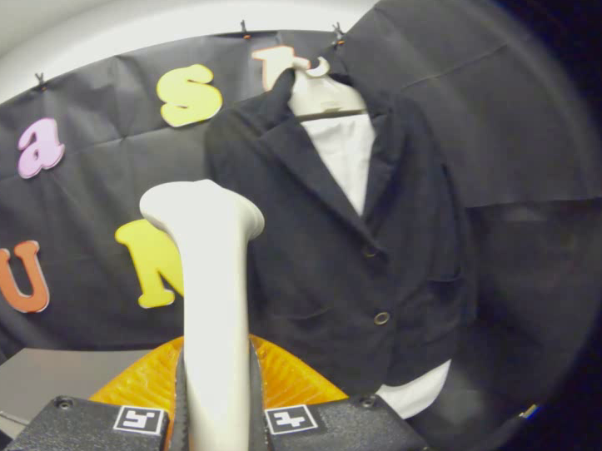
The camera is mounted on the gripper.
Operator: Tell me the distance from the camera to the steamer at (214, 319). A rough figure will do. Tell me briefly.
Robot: 11 centimetres.
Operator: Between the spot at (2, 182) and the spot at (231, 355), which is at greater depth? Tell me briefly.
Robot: The spot at (2, 182) is the farther one.
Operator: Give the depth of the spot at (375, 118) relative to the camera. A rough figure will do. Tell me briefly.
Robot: It's roughly 40 centimetres from the lens.
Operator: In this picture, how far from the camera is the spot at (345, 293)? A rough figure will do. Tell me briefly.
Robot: About 38 centimetres.
